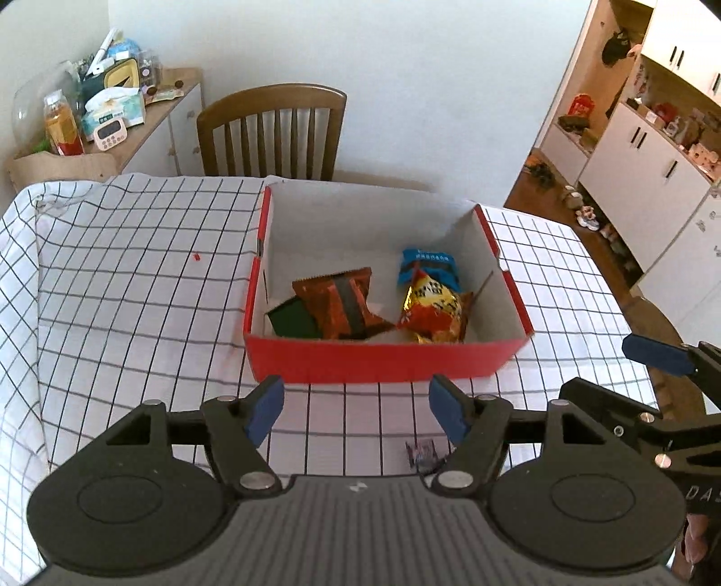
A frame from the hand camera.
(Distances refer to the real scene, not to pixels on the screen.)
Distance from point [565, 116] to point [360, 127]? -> 235.7 cm
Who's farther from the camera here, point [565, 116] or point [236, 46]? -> point [565, 116]
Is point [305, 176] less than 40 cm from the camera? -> no
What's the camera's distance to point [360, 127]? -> 110.5 cm
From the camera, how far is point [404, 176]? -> 129.1 cm
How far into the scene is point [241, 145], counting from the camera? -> 87.4 cm
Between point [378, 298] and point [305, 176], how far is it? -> 78.7 cm
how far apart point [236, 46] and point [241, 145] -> 36.7 cm
